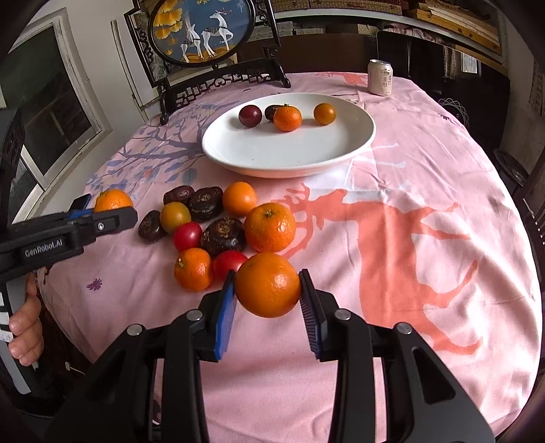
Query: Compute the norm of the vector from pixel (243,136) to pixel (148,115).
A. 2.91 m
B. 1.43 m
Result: B
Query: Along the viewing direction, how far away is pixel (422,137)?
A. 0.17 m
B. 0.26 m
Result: B
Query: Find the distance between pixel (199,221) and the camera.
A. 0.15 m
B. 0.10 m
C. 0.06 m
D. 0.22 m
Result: D
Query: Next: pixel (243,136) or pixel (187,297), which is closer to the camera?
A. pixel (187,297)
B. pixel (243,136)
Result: A
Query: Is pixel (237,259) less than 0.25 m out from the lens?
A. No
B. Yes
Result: B
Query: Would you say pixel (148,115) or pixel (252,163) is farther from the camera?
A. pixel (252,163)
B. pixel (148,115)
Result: B
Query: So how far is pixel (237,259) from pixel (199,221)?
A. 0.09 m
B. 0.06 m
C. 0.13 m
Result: A
